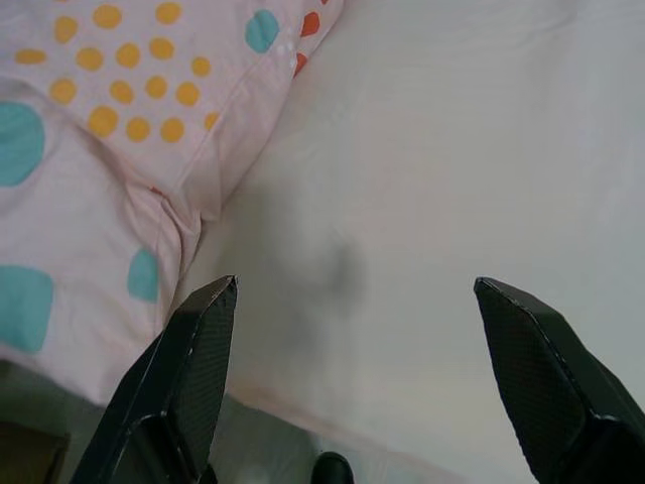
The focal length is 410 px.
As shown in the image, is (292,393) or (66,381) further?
(292,393)

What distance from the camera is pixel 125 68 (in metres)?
0.220

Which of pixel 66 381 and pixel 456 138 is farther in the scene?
pixel 456 138

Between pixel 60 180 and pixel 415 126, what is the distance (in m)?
0.224

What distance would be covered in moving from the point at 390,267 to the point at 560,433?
0.645 feet

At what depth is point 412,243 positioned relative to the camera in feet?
0.891

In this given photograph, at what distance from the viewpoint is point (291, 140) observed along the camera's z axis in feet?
0.984

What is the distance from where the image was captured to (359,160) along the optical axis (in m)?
0.292

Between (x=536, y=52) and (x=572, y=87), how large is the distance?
0.117 feet

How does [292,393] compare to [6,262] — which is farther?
[292,393]

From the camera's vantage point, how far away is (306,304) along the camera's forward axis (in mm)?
269

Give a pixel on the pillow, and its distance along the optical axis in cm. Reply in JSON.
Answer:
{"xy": [112, 131], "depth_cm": 21.7}

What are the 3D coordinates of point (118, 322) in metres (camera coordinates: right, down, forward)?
(-0.101, 0.042, 0.202)

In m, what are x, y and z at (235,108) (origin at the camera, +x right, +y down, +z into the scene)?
(-0.055, -0.082, 0.258)

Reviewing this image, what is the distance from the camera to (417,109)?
0.976 ft

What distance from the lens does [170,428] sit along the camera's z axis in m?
0.067

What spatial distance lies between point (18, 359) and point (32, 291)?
3.6cm

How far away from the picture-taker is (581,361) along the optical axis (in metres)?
0.074
